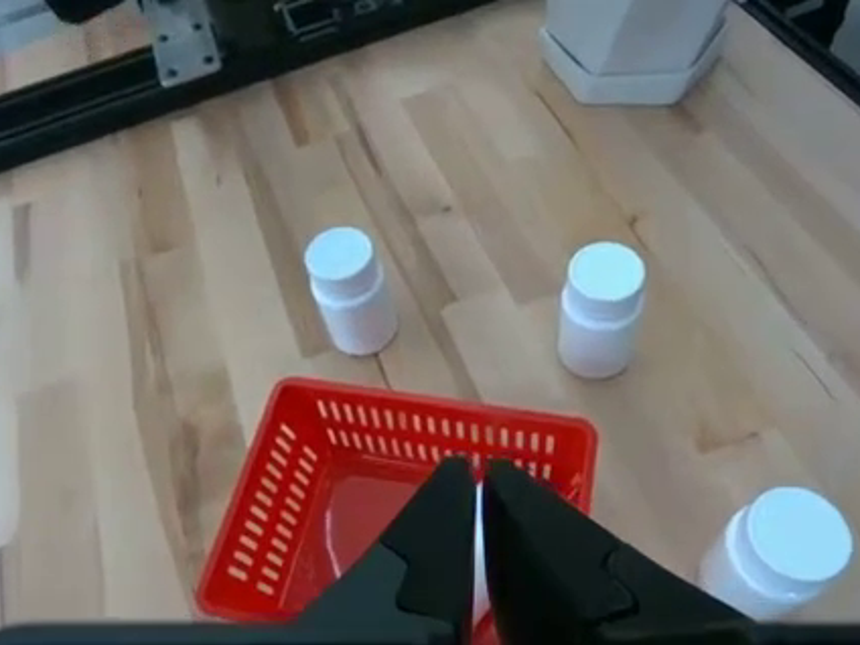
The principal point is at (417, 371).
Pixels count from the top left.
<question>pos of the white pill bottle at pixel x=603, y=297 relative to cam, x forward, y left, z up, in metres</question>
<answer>(0.304, -0.086, 0.034)</answer>
